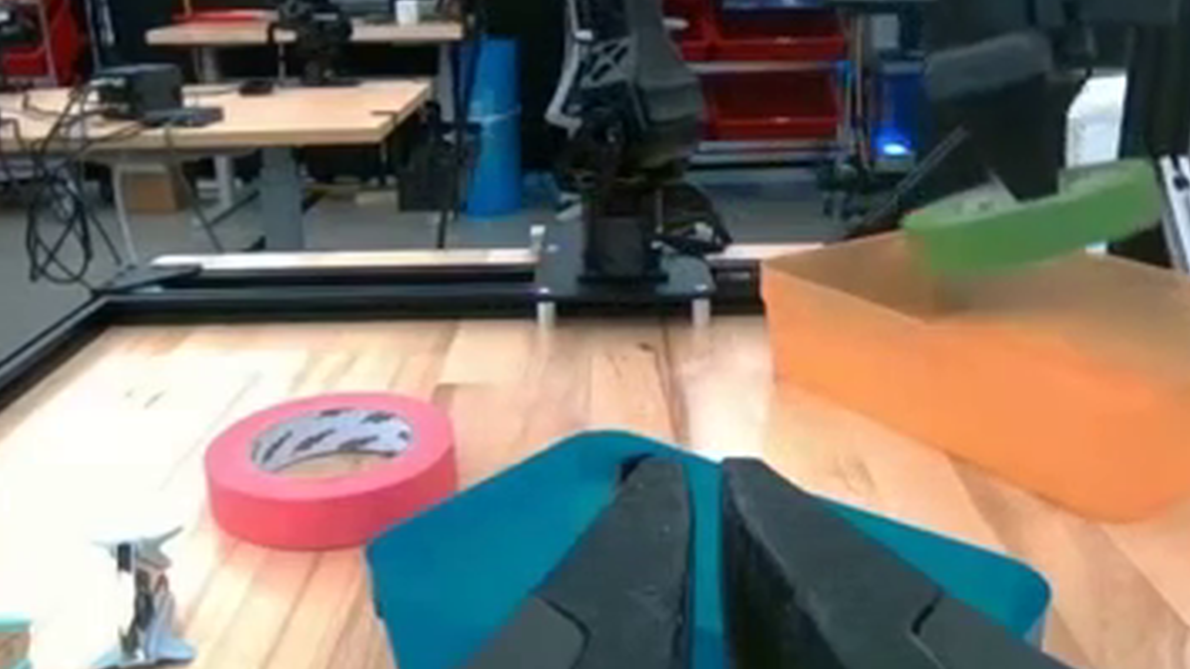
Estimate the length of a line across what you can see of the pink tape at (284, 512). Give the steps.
Actual size: about 10.8 cm
Edge pixels: (208, 489), (451, 454)
Size in the image = sqrt((451 - 208)^2 + (489 - 454)^2) = 246 px
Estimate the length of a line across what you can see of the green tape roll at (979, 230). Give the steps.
Actual size: about 12.3 cm
Edge pixels: (913, 246), (1156, 193)
Size in the image = sqrt((1156 - 913)^2 + (246 - 193)^2) = 249 px
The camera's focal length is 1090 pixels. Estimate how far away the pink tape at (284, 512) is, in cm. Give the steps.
Distance = focal length * actual size / size in the image = 1090 * 10.8 / 246 = 47.9 cm
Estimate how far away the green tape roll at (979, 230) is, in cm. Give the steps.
Distance = focal length * actual size / size in the image = 1090 * 12.3 / 249 = 53.8 cm
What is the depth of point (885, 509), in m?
0.50
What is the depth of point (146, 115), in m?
2.08
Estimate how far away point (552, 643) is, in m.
0.07
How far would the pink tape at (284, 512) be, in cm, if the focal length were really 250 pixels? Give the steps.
Distance = focal length * actual size / size in the image = 250 * 10.8 / 246 = 11.0 cm
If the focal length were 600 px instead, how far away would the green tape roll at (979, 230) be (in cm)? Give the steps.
Distance = focal length * actual size / size in the image = 600 * 12.3 / 249 = 29.6 cm
